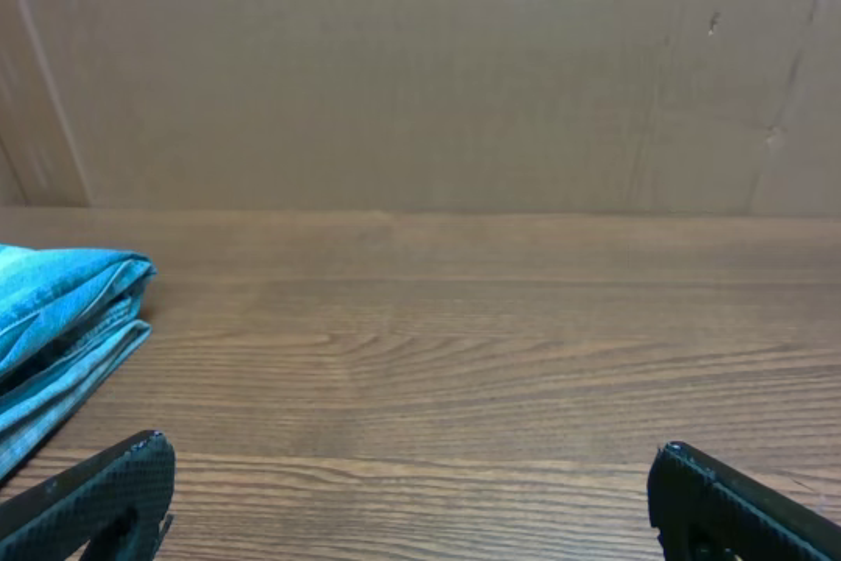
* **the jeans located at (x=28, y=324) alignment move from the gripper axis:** 8.9 inches to the left, 3.1 inches down
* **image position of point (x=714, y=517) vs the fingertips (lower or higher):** lower
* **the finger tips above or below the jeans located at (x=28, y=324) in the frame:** below
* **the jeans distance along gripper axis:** 7.1 inches
